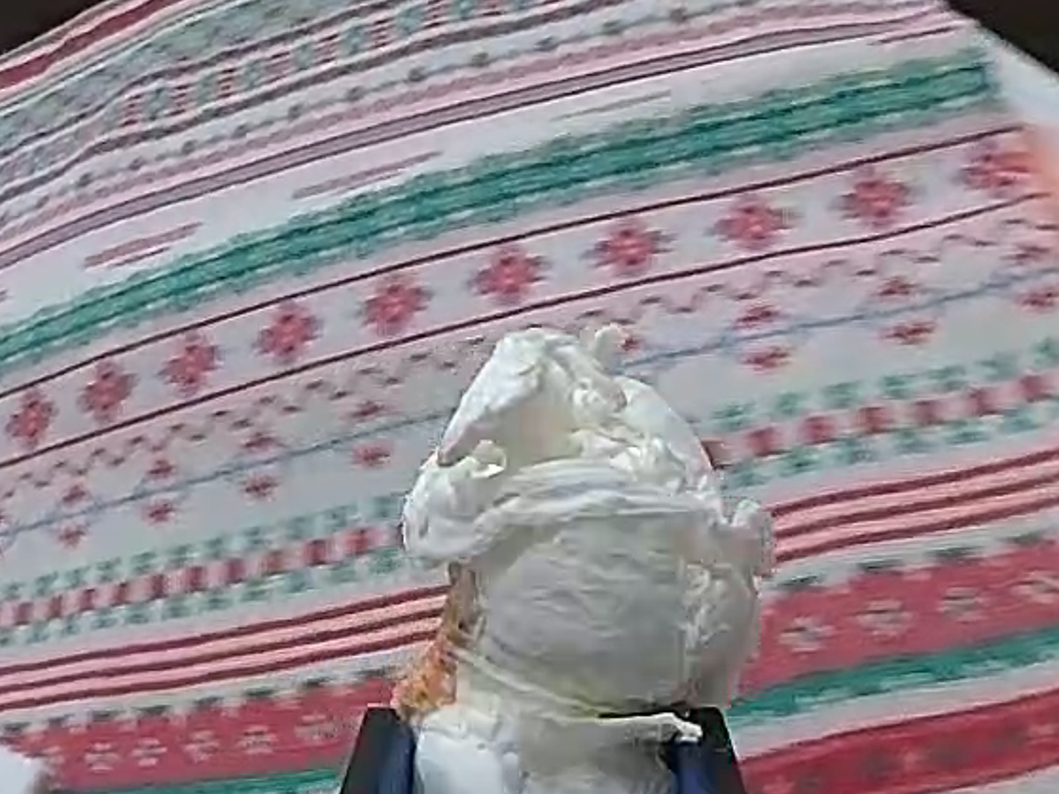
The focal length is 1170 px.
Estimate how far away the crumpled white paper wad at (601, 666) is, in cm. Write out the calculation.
Physical size: about 3.3 cm
Edge pixels: (421, 659), (741, 673)
Apparent size = sqrt((741 - 421)^2 + (673 - 659)^2) = 320 px
Depth = focal length * physical size / apparent size = 1170 * 3.3 / 320 = 12.1 cm
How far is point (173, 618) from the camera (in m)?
0.27
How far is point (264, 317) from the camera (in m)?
0.29
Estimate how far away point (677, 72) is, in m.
0.30
